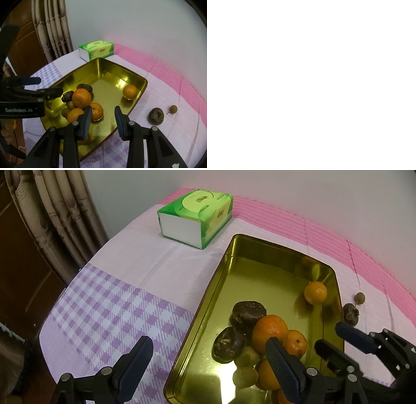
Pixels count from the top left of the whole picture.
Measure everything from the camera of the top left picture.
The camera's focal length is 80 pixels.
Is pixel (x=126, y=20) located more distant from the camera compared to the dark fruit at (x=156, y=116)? yep
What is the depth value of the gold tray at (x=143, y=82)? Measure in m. 0.186 m
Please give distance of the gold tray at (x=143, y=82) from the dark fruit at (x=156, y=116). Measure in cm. 8.9 cm
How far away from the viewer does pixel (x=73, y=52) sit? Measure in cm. 41.7 cm
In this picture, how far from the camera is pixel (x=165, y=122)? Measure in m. 0.143 m
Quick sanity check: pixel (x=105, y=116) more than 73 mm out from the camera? yep
